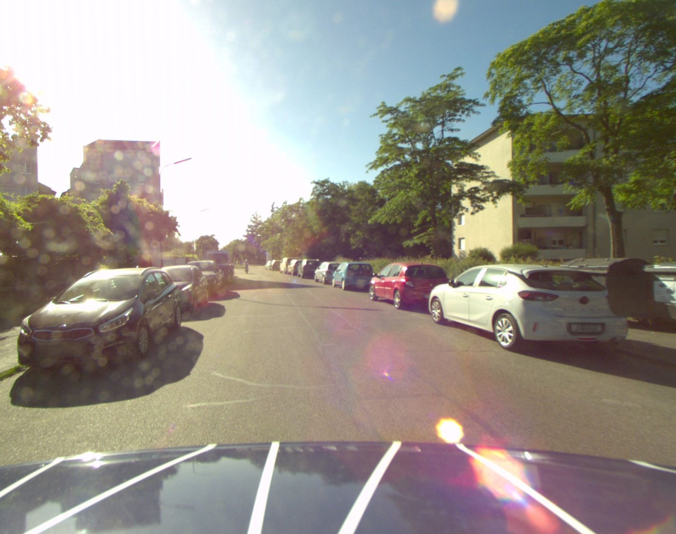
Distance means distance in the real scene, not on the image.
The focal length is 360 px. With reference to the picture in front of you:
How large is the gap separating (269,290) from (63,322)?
45.8ft

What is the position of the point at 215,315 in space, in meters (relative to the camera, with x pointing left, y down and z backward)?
(3.91, 1.51, -10.76)

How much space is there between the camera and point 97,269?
1892 centimetres

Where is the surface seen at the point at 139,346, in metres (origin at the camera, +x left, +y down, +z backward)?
(3.19, 1.27, -5.28)

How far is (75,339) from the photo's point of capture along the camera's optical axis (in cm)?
445

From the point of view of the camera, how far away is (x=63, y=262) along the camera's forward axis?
14.9 meters

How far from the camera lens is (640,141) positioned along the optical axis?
55.9 ft

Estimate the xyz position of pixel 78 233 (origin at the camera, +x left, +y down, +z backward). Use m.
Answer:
(11.94, -1.55, -14.63)

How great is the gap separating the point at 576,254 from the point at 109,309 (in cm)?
3752

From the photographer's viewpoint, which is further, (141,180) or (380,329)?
(141,180)

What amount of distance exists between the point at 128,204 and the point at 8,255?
984 centimetres

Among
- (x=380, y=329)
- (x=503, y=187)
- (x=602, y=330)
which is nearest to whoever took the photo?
(x=602, y=330)

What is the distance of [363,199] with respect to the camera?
51867 millimetres

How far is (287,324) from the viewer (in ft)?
29.7

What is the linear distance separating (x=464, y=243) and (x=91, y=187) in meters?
45.9

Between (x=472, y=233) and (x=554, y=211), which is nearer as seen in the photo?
(x=554, y=211)

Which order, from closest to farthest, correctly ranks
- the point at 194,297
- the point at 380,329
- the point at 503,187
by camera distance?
the point at 380,329 < the point at 194,297 < the point at 503,187

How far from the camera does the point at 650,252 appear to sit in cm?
3514

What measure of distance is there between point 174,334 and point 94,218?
14.7m

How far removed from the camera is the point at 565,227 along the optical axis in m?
35.2

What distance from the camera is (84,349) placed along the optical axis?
4.39 meters

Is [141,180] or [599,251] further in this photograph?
[141,180]

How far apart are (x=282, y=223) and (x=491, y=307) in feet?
221
